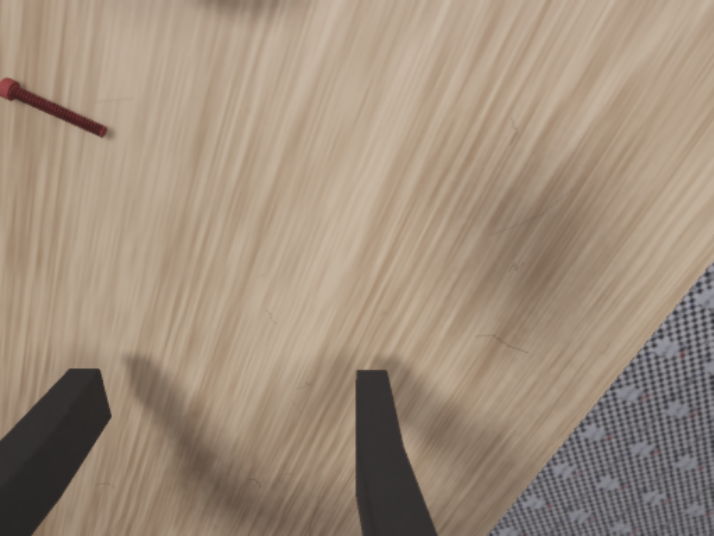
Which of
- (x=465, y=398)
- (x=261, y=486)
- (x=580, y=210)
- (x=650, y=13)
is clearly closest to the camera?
(x=650, y=13)

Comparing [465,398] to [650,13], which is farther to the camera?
[465,398]

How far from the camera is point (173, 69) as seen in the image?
11.4 cm

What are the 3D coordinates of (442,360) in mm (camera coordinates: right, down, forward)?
(25, 28, 152)

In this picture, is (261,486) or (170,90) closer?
(170,90)

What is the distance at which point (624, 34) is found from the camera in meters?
0.110

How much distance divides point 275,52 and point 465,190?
0.055 metres

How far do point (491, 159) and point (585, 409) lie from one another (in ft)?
0.292

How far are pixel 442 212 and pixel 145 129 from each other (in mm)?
74

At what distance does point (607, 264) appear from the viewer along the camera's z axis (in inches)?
5.35

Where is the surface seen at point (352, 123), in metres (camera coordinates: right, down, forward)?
(-0.001, -0.034, 0.119)

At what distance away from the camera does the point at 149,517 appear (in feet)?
0.614

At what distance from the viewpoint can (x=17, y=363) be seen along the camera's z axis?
15.4 centimetres

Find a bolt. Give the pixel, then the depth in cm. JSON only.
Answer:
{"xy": [49, 108], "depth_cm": 11.5}

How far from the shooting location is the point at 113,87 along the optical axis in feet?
0.380

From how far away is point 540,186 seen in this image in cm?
12.6

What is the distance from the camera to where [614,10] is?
0.108 m

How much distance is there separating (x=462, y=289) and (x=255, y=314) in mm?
58
